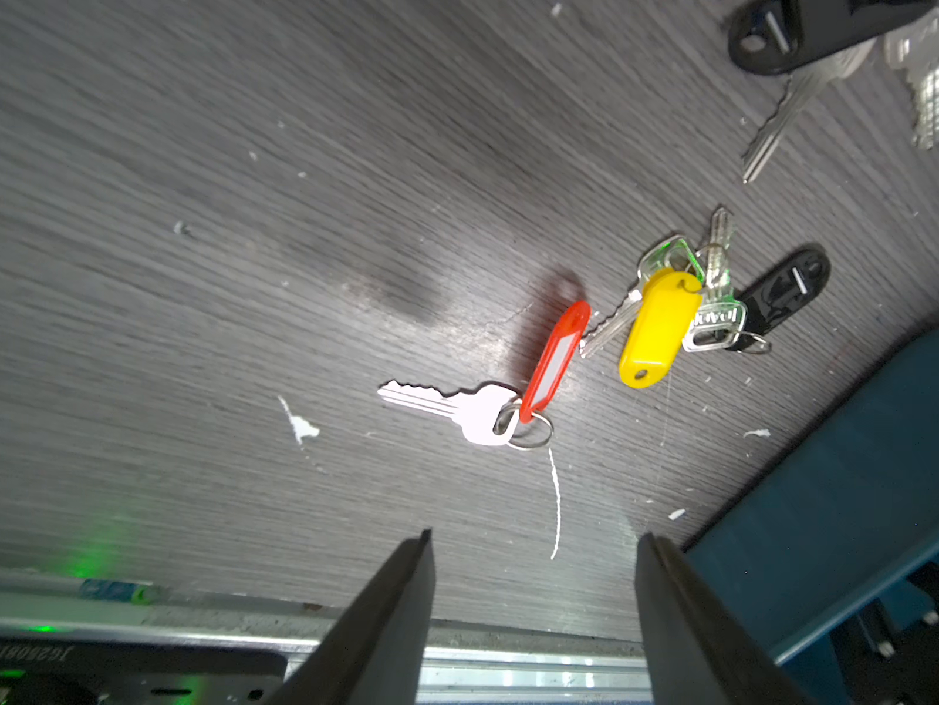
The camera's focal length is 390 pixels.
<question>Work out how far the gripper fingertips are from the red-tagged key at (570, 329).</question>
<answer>69 mm.</answer>
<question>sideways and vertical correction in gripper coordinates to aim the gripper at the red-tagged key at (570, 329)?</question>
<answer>Right by 15 mm, up by 30 mm.</answer>
